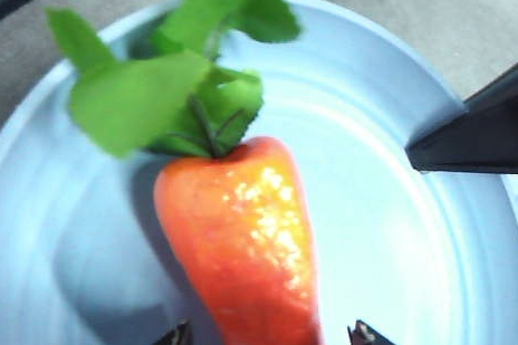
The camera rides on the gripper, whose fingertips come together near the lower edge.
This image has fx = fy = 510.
What is the full left/right, up/down, forward/back move of the jaws toward the carrot located at (259, 293)?
Left: 0.4 centimeters; up: 0.4 centimeters; forward: 1.8 centimeters

